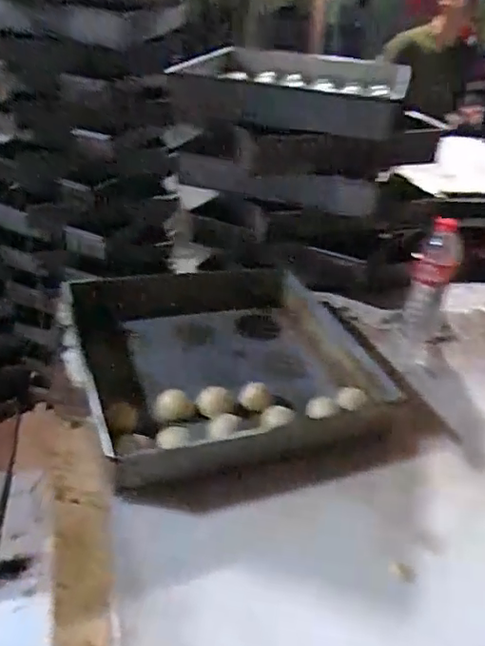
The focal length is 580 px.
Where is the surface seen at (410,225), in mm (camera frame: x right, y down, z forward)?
(356, -205, 1217)

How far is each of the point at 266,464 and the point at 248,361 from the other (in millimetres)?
289

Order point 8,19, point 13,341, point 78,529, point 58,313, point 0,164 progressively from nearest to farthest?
point 78,529 < point 58,313 < point 8,19 < point 0,164 < point 13,341

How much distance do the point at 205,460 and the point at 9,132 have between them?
1255 millimetres

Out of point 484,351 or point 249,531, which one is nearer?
point 249,531

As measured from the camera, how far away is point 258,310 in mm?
1074

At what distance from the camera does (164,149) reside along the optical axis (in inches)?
52.83

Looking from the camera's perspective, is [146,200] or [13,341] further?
[13,341]

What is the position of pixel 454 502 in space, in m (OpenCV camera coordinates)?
(0.278, 0.236, 0.747)

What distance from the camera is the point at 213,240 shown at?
133.2cm

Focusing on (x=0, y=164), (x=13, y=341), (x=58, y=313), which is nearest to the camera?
(x=58, y=313)

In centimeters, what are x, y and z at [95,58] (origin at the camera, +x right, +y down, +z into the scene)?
(-32.4, -58.4, 129.4)

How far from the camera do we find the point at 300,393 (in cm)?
90.1

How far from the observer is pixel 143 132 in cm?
134.5

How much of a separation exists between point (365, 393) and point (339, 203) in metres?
0.39

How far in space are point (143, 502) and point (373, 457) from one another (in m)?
0.29

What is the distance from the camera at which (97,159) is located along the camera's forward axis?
147.1cm

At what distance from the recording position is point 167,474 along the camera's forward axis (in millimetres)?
702

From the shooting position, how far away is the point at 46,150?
1.55 metres

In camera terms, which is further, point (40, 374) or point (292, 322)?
point (40, 374)

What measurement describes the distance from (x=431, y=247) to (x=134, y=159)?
0.76 meters

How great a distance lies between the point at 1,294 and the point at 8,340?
171 millimetres

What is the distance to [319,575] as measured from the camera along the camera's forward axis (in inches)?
25.13
